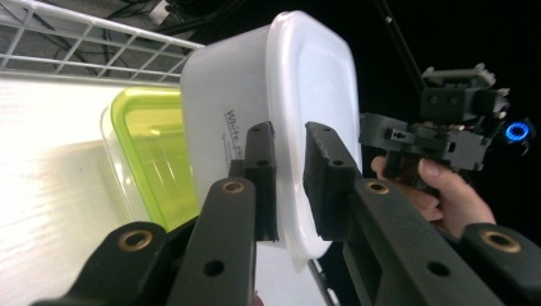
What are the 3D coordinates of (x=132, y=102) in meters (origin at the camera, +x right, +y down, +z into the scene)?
(-0.075, -0.027, 0.151)

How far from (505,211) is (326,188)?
124.5 centimetres

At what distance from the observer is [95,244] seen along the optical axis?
152mm

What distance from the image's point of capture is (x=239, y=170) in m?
0.091

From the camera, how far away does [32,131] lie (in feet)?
0.497

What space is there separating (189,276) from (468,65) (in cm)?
129.4

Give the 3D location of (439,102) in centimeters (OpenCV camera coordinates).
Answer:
(15.9, -4.6, 25.5)

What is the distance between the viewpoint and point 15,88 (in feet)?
0.502

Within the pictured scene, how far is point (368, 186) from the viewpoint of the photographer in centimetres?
7.4

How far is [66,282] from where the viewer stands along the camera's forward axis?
5.36 inches

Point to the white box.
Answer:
(255, 89)

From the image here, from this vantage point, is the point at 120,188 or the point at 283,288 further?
the point at 283,288

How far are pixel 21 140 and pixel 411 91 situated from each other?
125.2cm

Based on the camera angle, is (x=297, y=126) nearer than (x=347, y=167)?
No

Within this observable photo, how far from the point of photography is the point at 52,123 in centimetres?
16.1

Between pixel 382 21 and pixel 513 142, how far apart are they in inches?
25.88

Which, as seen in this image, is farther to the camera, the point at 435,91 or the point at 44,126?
the point at 435,91

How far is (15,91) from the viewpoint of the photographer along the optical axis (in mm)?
153
